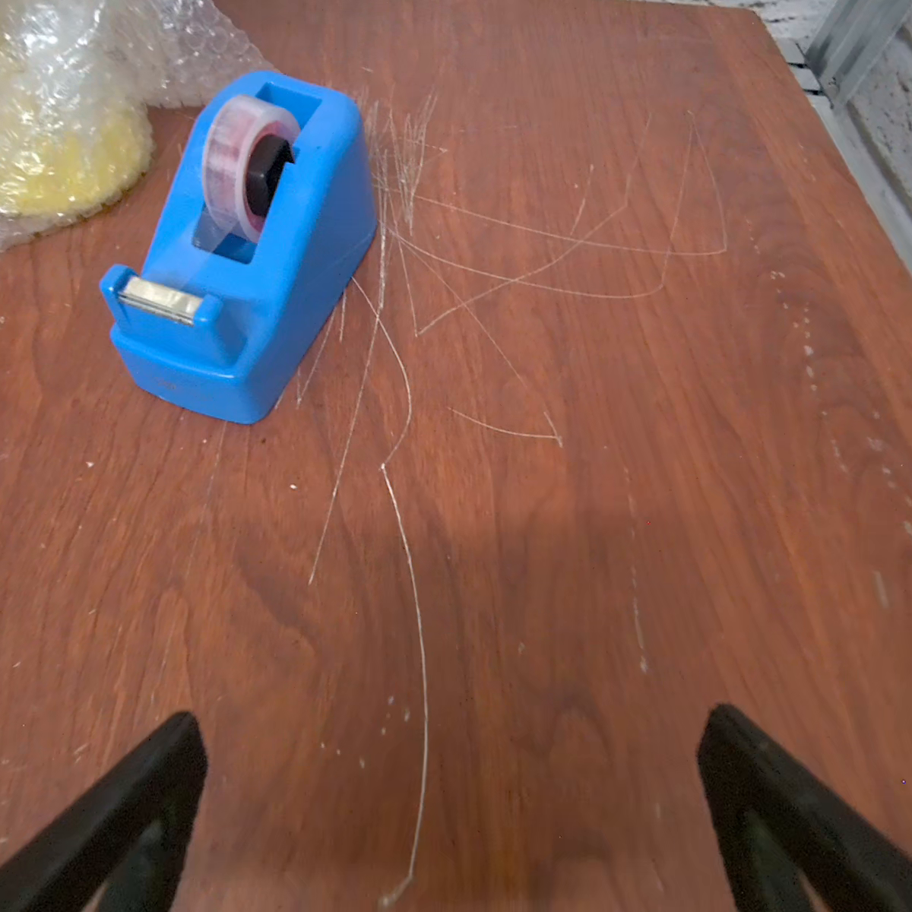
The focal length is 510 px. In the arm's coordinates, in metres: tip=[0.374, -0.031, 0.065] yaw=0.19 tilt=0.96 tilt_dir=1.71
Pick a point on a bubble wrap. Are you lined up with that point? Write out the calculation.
Bubble wrap: at (26, 83)
Going straight down, the gripper lands at: (466, 744)
Offset right in the picture ≈ -0.157 m
Offset up in the picture ≈ 0.186 m
Picture right, in the arm's axes = (cos(yaw), sin(yaw)) = (cos(0.19), sin(0.19)) = (0.982, 0.189)
Picture up, in the arm's axes = (-sin(yaw), cos(yaw)) = (-0.189, 0.982)
Move = offset right * picture right + offset up * picture up = -0.157 * (0.982, 0.189) + 0.186 * (-0.189, 0.982) = (-0.189, 0.153) m
Goal = tip + move = (0.374, -0.031) + (-0.189, 0.153) = (0.185, 0.122) m
Length of the move = sqrt((-0.189)^2 + 0.153^2) = 0.243 m
Lined up (within 0.02 m)? 0.243 >= 0.02, so no
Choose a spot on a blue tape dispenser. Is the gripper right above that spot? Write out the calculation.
Blue tape dispenser: at (264, 229)
Going straight down, the gripper lands at: (466, 744)
Offset right in the picture ≈ -0.069 m
Offset up in the picture ≈ 0.139 m
Picture right, in the arm's axes = (cos(yaw), sin(yaw)) = (cos(0.19), sin(0.19)) = (0.982, 0.189)
Picture up, in the arm's axes = (-sin(yaw), cos(yaw)) = (-0.189, 0.982)
Move = offset right * picture right + offset up * picture up = -0.069 * (0.982, 0.189) + 0.139 * (-0.189, 0.982) = (-0.094, 0.123) m
Goal = tip + move = (0.374, -0.031) + (-0.094, 0.123) = (0.280, 0.092) m
Length of the move = sqrt((-0.094)^2 + 0.123^2) = 0.155 m
Lined up (within 0.02 m)? 0.155 >= 0.02, so no
